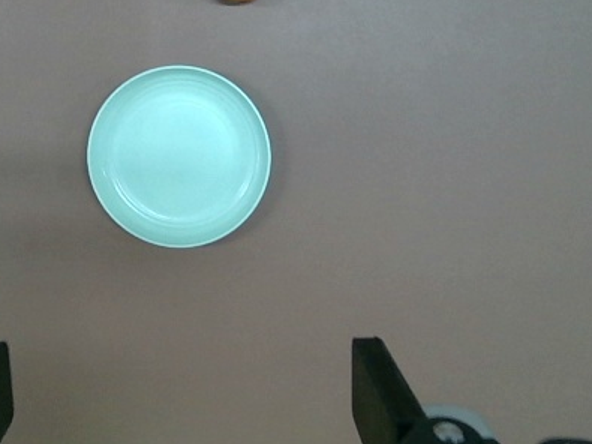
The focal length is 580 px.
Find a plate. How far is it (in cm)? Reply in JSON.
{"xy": [177, 158], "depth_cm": 63.8}
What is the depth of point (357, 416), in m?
0.13
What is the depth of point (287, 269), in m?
0.66
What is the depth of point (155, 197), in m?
0.64
